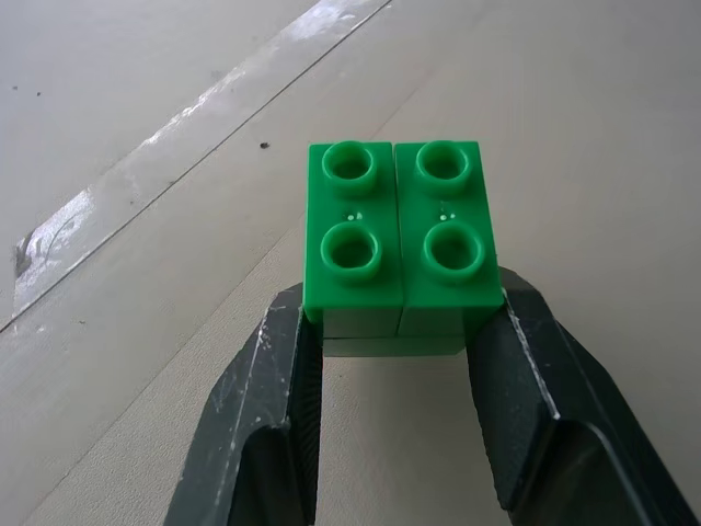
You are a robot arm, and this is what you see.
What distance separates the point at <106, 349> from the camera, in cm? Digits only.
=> 12.1
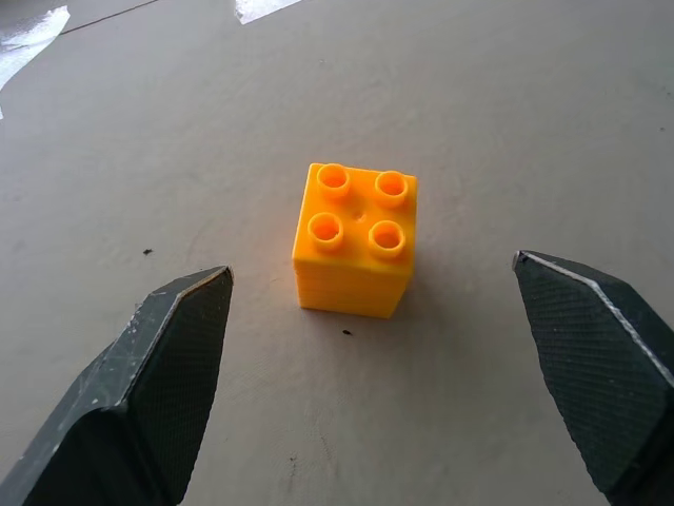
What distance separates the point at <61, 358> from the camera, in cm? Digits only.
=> 12.2
